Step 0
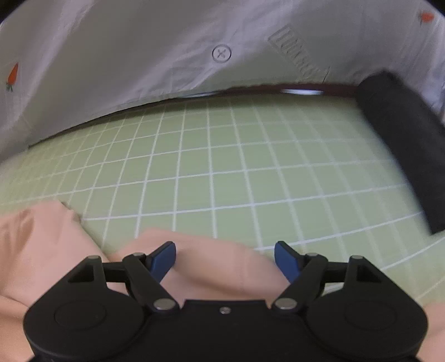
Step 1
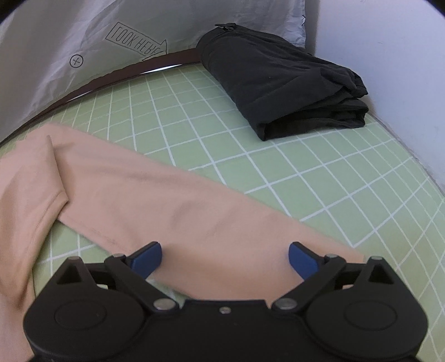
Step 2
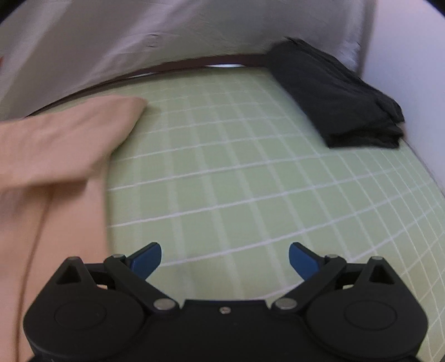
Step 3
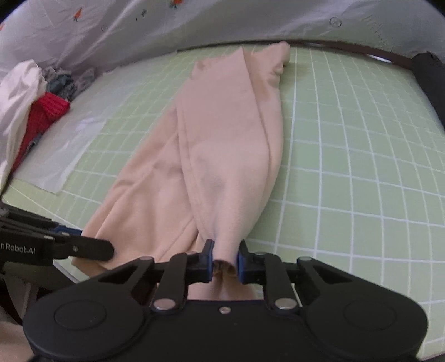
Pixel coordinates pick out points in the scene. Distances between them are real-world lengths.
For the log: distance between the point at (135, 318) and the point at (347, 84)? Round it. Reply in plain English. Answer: 47 centimetres
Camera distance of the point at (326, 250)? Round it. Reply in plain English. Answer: Roughly 18 centimetres from the viewpoint.
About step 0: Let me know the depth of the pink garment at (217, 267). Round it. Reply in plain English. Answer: 15 centimetres or so.
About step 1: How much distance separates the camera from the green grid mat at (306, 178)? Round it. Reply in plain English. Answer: Maybe 21 centimetres.
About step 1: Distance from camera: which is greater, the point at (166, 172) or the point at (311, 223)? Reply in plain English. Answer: That would be the point at (166, 172).
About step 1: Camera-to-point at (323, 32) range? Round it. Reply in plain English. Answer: It's 32 centimetres away.
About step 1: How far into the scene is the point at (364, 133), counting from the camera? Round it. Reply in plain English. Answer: I'd say 27 centimetres.
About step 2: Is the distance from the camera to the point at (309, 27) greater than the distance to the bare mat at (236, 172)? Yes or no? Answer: yes
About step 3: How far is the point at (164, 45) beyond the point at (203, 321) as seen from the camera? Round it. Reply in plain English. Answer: The gap is 48 centimetres.
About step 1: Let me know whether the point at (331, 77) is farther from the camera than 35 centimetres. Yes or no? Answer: no
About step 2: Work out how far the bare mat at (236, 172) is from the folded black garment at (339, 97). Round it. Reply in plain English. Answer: Straight line: 21 centimetres.
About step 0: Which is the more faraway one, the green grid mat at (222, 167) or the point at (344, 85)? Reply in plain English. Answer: The point at (344, 85) is farther.
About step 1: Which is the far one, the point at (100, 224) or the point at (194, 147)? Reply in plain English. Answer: I think the point at (194, 147).
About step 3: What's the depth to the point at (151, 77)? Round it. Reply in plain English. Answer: It's roughly 47 centimetres from the lens.
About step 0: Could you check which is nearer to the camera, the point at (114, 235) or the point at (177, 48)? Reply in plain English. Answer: The nearer one is the point at (114, 235).
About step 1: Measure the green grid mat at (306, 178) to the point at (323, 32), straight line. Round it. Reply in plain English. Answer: About 39 centimetres.
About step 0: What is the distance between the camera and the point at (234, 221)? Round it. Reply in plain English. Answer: It's 20 centimetres away.
